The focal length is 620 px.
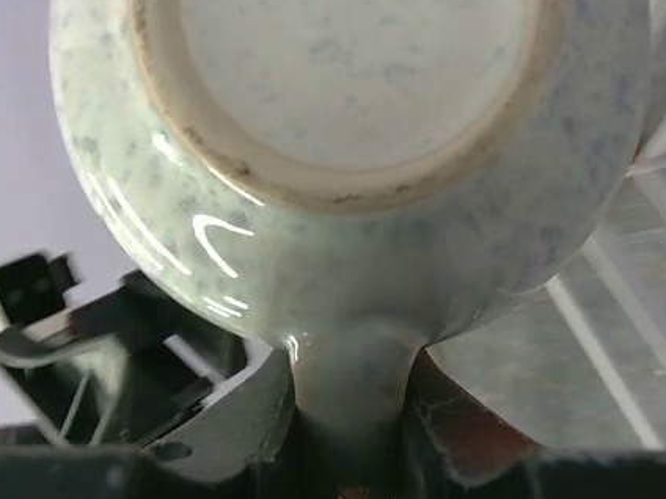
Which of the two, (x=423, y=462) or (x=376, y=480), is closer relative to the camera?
(x=423, y=462)

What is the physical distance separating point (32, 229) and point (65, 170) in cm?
8.1

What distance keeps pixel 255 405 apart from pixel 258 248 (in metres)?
0.032

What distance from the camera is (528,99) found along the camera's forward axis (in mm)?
72

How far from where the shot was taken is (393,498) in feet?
0.336

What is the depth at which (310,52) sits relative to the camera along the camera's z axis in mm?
69

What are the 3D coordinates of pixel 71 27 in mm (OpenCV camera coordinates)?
(-33, -28, 80)

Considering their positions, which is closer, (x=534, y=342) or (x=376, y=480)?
(x=376, y=480)

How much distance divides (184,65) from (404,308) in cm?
4.0

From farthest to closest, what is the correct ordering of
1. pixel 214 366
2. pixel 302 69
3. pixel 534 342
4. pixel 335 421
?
pixel 534 342, pixel 214 366, pixel 335 421, pixel 302 69

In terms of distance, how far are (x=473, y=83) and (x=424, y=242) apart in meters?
0.019

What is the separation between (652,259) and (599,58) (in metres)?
0.339

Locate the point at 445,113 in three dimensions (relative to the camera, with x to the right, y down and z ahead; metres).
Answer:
(0.013, -0.015, 0.070)

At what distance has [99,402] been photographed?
0.305 m

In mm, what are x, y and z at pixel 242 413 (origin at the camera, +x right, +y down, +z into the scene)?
(-13, 24, 91)

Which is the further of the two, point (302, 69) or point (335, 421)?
point (335, 421)

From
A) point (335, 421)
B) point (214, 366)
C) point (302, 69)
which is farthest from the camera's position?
point (214, 366)

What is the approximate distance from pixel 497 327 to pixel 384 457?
491 millimetres

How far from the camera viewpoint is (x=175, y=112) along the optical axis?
7.1cm

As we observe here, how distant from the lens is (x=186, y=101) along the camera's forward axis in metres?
0.071

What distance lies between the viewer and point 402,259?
0.247ft

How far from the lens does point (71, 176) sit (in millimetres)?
745

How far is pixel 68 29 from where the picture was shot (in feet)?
0.263
